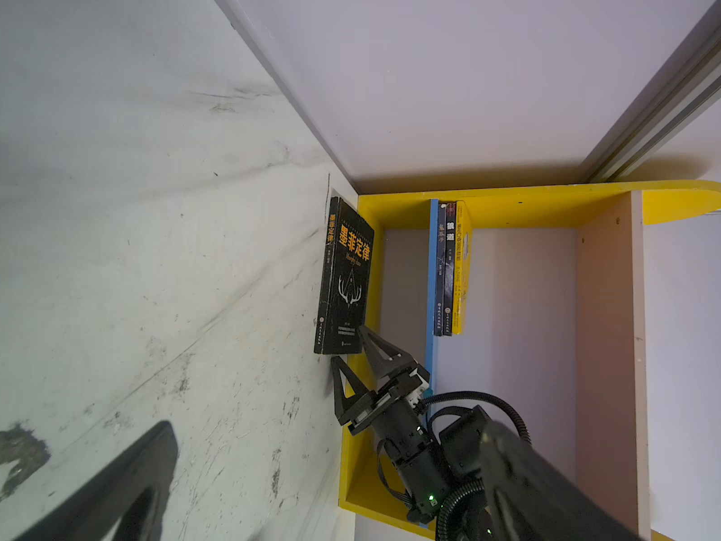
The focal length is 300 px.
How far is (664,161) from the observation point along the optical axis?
476mm

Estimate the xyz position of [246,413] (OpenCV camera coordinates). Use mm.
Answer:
(-104, 121, 269)

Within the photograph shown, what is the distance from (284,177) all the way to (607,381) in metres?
0.554

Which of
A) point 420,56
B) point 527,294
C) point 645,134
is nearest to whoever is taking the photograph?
point 420,56

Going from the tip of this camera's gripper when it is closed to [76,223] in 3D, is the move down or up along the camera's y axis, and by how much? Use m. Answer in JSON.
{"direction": "up", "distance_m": 0.071}

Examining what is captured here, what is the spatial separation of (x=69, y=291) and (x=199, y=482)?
0.533 feet

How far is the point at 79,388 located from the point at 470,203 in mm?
548

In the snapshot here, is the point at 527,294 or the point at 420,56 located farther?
the point at 527,294

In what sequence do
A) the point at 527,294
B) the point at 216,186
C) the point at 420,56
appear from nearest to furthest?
the point at 216,186
the point at 420,56
the point at 527,294

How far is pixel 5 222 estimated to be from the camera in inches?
4.36

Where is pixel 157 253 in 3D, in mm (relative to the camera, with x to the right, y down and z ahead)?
(-126, -10, 177)

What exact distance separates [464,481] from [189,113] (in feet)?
1.377

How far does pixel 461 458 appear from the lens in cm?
35.0

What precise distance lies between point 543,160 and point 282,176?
0.416m

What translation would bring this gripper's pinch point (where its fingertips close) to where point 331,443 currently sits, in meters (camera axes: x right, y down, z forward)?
(-0.039, 0.205, 0.388)

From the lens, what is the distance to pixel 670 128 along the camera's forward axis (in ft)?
1.192

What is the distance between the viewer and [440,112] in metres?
0.397

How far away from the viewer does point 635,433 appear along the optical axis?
435mm

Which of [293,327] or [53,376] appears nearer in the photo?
[53,376]

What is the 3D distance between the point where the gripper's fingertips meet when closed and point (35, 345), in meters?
0.138

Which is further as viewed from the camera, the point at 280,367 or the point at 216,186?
the point at 280,367

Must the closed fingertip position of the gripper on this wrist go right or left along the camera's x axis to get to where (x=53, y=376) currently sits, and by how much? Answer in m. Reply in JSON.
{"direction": "left", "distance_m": 0.133}

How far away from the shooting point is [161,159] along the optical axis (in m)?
0.177

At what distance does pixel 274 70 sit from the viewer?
1.065 ft

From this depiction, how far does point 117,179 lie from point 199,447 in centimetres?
18.0

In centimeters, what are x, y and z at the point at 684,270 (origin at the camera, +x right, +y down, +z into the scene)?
(57.4, -0.1, 60.4)

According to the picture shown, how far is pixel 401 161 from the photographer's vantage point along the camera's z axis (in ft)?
1.717
